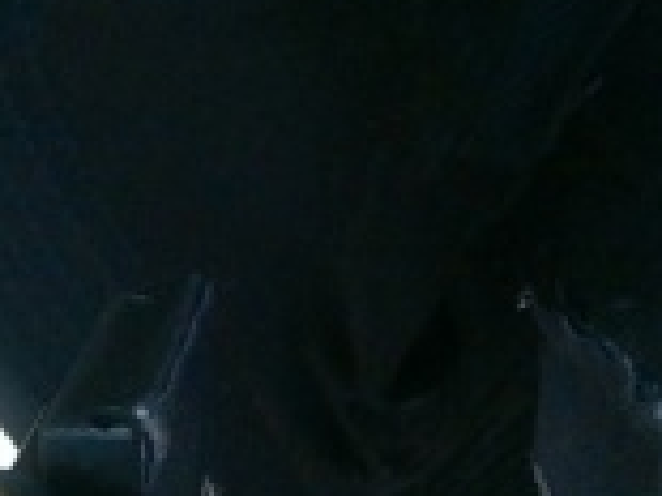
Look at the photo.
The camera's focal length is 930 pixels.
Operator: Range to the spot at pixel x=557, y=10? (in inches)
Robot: About 7.8 in
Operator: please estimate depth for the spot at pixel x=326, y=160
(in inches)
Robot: About 7.7 in
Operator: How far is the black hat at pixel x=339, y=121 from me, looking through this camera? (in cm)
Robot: About 19.6 cm
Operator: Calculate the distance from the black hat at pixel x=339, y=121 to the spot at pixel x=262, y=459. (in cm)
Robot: About 7.1 cm
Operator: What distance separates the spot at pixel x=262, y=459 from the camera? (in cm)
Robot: About 18.4 cm
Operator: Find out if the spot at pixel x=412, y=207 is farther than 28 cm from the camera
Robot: No
